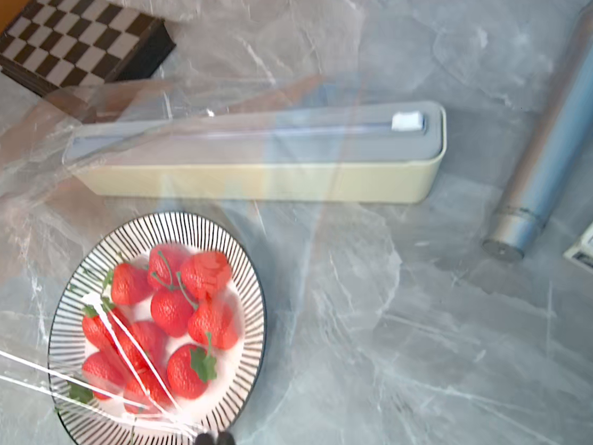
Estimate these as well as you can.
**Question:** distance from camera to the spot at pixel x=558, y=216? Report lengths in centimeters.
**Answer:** about 32.5 cm

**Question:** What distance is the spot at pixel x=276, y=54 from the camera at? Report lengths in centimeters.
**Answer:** about 45.2 cm

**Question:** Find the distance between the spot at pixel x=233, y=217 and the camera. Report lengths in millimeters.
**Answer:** about 361 mm

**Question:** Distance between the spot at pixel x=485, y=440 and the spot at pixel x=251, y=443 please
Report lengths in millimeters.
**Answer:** about 158 mm

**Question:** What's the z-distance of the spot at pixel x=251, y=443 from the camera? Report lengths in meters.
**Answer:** about 0.269 m

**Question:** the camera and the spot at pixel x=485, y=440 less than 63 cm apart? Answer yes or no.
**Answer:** yes

